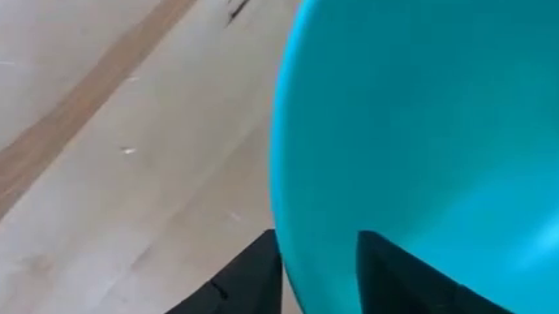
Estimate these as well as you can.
<question>What's the z-distance of the surface at (332,151) from the camera (mm)?</question>
<answer>112 mm</answer>
<question>distance the surface at (279,28) and the surface at (495,226)
Report lengths in mm.</question>
<answer>101 mm</answer>
<question>What's the distance from my viewpoint to the surface at (527,284) (mm)?</question>
<answer>132 mm</answer>
<question>Could you check which is nearer to the camera, the surface at (495,226) or the surface at (394,51)?</question>
<answer>The surface at (394,51)</answer>
